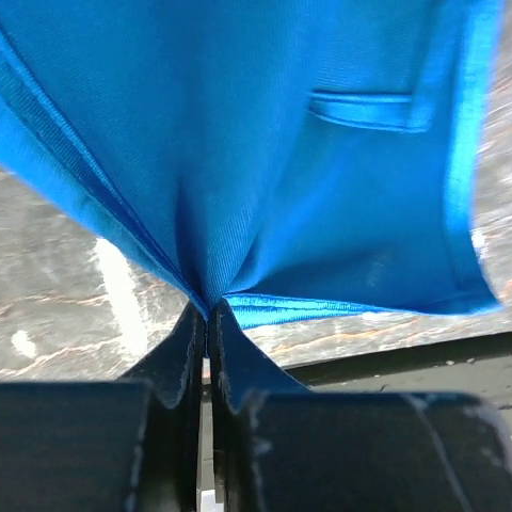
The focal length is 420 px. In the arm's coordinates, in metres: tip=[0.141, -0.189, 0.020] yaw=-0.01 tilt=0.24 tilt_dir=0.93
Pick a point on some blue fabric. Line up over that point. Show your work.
Blue fabric: at (272, 152)
Going straight down, the gripper lands at: (204, 289)
Gap right in the image ≈ 0.020 m
Gap up in the image ≈ 0.055 m
Image right, in the arm's axes = (cos(yaw), sin(yaw)) = (cos(-0.01), sin(-0.01)) = (1.000, -0.010)
Image up, in the arm's axes = (-sin(yaw), cos(yaw)) = (0.010, 1.000)
Move = gap right × image right + gap up × image up = 0.020 × (1.000, -0.010) + 0.055 × (0.010, 1.000) = (0.021, 0.055) m
New position = tip + move = (0.141, -0.189) + (0.021, 0.055) = (0.162, -0.134) m
Length of the move = √(0.021² + 0.055²) = 0.059 m
Lined up to begin with (within 0.02 m)? 0.059 ≥ 0.02, so no
